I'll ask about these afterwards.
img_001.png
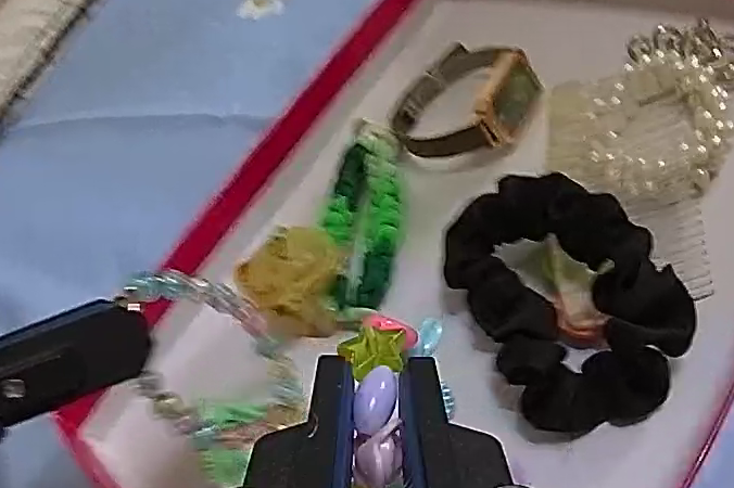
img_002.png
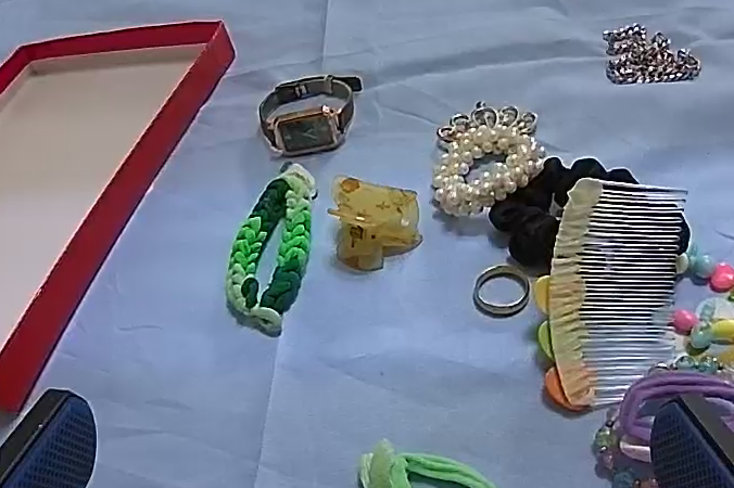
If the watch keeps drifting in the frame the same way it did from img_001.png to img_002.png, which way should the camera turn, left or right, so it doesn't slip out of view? left
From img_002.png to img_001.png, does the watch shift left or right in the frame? right
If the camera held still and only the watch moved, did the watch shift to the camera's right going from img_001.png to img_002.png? no
